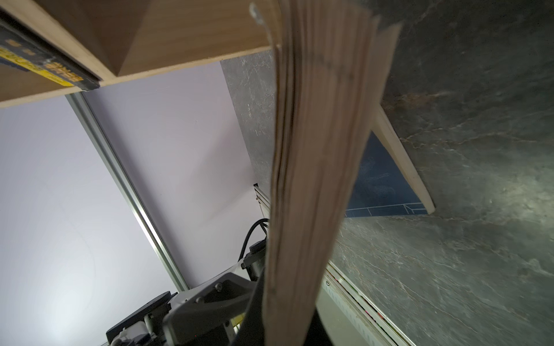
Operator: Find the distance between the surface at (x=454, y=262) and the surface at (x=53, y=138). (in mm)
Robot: 835
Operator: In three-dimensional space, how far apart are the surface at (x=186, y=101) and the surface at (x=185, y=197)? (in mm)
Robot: 303
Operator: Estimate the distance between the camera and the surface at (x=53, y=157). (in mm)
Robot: 518
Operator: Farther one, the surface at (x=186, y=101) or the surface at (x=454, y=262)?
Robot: surface at (x=186, y=101)
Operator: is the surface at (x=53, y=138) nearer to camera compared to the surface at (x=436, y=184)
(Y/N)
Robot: N
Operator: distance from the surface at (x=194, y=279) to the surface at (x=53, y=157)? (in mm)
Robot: 574
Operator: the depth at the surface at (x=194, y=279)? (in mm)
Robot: 768
